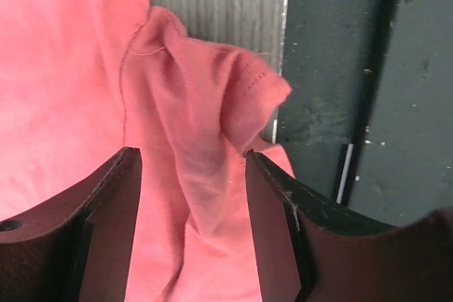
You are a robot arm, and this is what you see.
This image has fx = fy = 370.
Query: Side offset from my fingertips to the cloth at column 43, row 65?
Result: left by 73 mm
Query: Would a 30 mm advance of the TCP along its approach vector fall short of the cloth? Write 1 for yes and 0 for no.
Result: 1
